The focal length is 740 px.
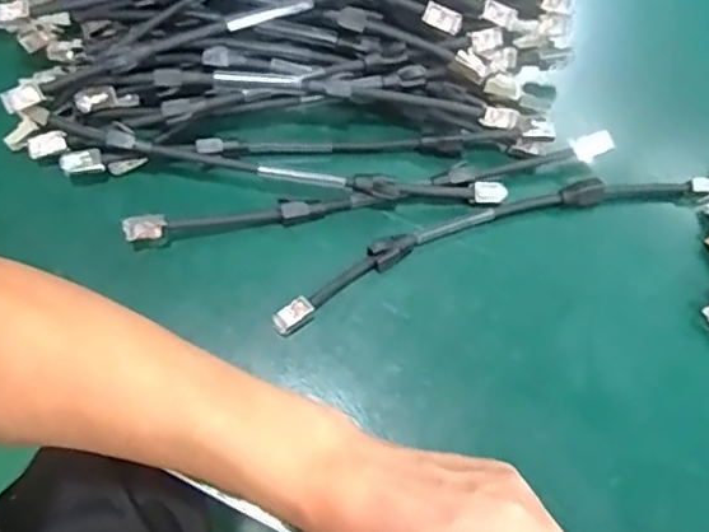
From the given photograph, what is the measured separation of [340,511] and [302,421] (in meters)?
0.048

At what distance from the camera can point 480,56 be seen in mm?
469

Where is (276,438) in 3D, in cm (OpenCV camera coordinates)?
(-3.6, 8.0, 34.6)

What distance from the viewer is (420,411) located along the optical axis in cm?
42.6

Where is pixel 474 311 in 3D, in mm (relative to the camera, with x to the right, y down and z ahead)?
(72, 27, 448)

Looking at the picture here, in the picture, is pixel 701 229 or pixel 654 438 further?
pixel 701 229

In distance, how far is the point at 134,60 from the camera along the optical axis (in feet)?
1.411

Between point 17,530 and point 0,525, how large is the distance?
0.082 feet

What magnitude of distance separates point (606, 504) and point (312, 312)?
0.193 meters

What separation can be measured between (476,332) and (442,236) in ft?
0.204

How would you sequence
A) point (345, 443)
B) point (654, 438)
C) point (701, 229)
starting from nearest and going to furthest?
1. point (345, 443)
2. point (654, 438)
3. point (701, 229)

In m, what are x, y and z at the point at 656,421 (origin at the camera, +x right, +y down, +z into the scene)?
(0.169, 0.087, 0.421)

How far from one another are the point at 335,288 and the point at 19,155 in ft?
0.690

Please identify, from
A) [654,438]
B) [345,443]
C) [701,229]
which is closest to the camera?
[345,443]

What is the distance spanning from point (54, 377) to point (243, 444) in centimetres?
9.4

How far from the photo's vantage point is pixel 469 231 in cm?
45.8

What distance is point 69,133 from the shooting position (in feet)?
1.440

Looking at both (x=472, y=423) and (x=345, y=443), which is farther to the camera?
(x=472, y=423)

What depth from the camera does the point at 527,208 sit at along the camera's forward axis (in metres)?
0.468

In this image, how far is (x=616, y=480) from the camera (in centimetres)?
41.1

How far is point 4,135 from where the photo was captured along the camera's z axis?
449 mm

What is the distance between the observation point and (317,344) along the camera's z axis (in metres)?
0.433
